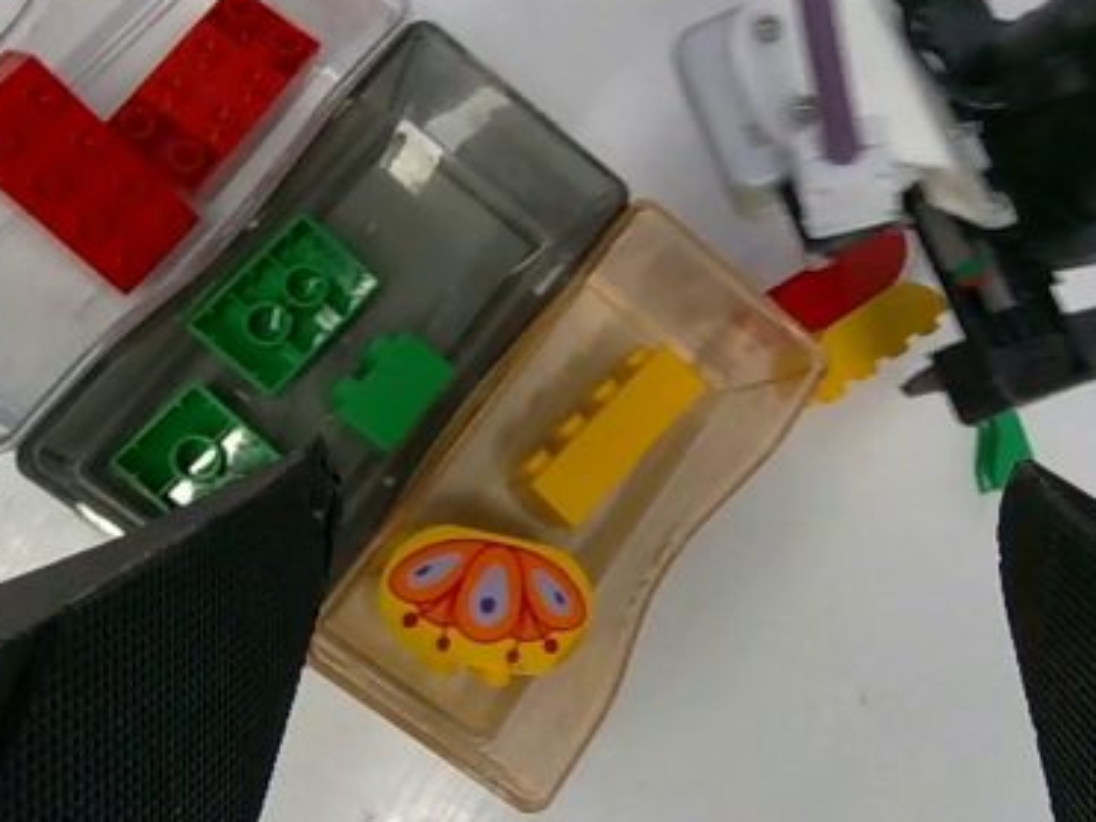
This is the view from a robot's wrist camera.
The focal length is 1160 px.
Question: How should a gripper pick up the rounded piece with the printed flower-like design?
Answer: Gently, by its opposite edges.

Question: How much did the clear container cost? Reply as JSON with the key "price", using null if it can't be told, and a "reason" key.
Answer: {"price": null, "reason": "The price can't be told from a photo."}

Question: real length of the yellow brick seen at (608, 428), in millimeters?
Answer: 66

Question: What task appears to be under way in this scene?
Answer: Toy bricks seem to be getting sorted by colour into separate trays.

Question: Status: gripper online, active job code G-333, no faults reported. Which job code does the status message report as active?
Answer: The active job code is G-333.

Question: Let's figure out how wide the yellow brick seen at (608, 428) is. (in millimeters)
Answer: 26

